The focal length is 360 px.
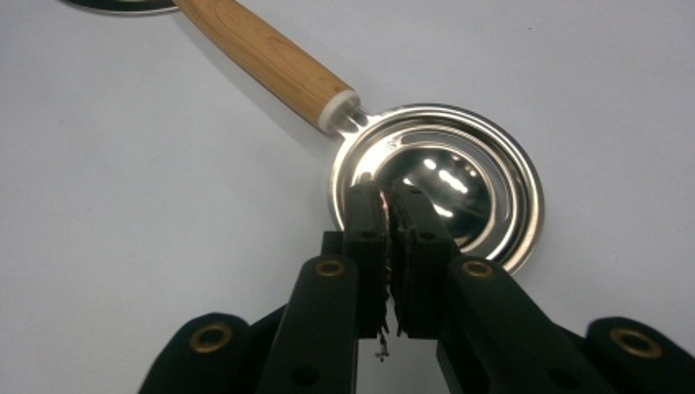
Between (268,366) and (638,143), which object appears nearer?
(268,366)

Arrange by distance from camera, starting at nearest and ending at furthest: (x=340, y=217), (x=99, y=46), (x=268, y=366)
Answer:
(x=268, y=366) < (x=340, y=217) < (x=99, y=46)

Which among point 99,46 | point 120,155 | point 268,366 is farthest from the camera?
point 99,46

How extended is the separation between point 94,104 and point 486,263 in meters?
0.174

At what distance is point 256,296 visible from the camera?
0.122 metres

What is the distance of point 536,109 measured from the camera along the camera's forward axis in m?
0.155

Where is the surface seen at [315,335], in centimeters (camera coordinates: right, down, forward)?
(-0.5, 2.1, 5.3)

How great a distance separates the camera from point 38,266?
0.417 ft

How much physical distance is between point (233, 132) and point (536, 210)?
121 millimetres

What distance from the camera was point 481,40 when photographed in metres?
0.173

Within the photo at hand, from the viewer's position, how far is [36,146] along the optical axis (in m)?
0.148

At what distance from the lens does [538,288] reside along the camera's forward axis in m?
0.123

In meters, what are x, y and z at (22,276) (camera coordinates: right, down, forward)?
(-0.115, 0.028, 0.126)

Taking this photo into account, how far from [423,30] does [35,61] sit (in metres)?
0.187

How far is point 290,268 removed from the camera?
12.6 centimetres

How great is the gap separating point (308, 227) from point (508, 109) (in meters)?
0.101

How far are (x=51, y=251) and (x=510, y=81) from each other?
0.199 metres

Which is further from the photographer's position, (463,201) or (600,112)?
(600,112)

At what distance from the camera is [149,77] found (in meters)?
0.164

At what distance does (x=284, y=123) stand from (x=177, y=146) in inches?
1.77

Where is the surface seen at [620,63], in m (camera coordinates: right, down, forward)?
(0.129, -0.063, 0.166)

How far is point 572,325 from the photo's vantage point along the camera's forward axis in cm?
11.7

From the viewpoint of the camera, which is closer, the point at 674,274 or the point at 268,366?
the point at 268,366
